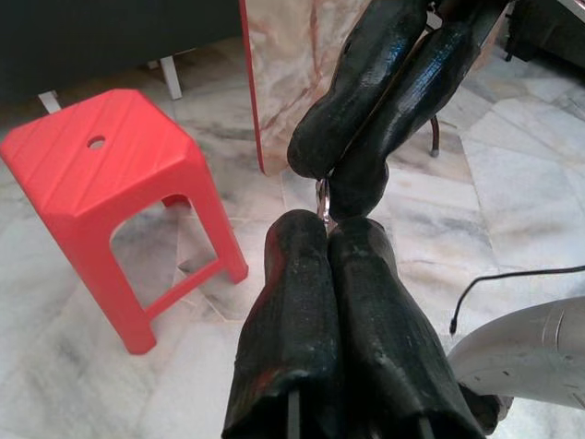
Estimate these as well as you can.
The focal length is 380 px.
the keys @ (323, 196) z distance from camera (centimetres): 11.1
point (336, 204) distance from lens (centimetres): 10.8
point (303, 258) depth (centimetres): 8.9
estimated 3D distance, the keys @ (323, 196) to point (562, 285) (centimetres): 110.4
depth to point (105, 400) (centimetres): 80.8
